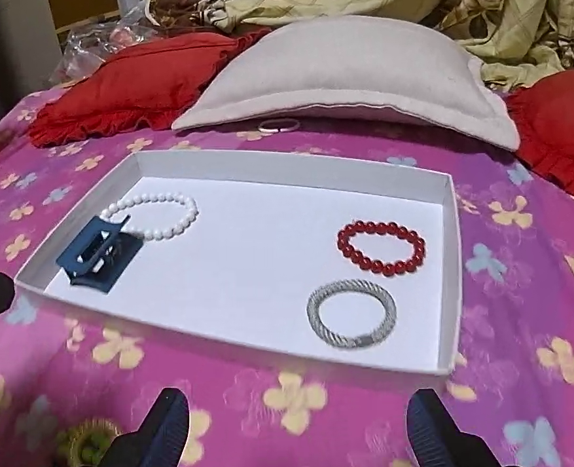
### How far does pixel (448, 345) sit from pixel (340, 373) in inches? No need to be exact. Leave out the unit.
3

### Distance of pixel (341, 67) from the lens in inches? No need to be exact. Leave out the unit.
18

### How far apart are pixel (341, 67) and pixel (37, 139) in real space, point to point in inches? No need to be exact. Leave out the unit.
21

### Pixel (429, 111) and pixel (268, 298): distance in inches? No need to be exact. Leave out the unit.
11

### In this photo, does pixel (448, 345) lie less than 4 inches from the point the shot was taken from?
no

### which of pixel (268, 298) and pixel (304, 370) does the camera see from farther away
pixel (268, 298)

